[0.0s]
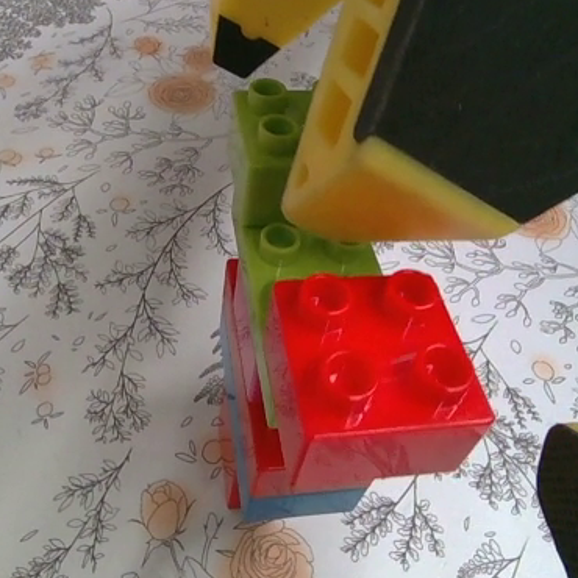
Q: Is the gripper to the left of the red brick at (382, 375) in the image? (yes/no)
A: Yes
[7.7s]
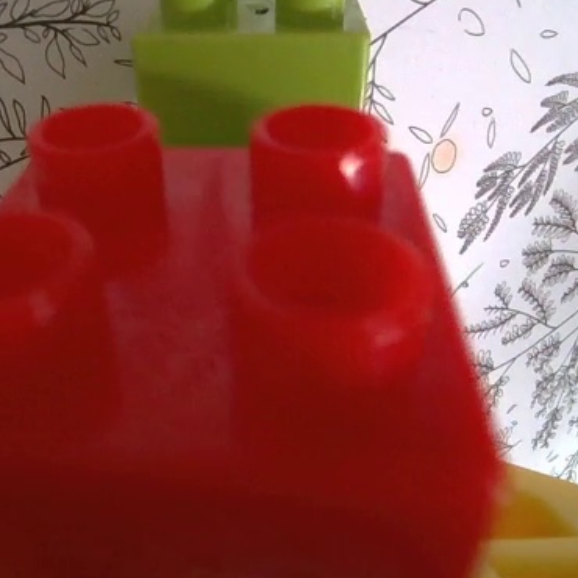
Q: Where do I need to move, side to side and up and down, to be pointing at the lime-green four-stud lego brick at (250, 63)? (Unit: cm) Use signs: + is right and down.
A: (+0.1, -5.6)
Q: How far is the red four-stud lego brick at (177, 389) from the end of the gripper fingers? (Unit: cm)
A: 5.3
